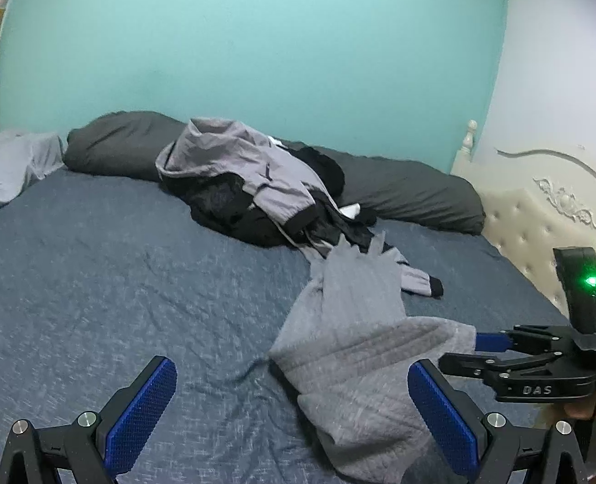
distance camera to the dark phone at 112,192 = Dark phone not visible.
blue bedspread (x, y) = 108,284
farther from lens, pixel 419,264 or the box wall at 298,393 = Not in view.
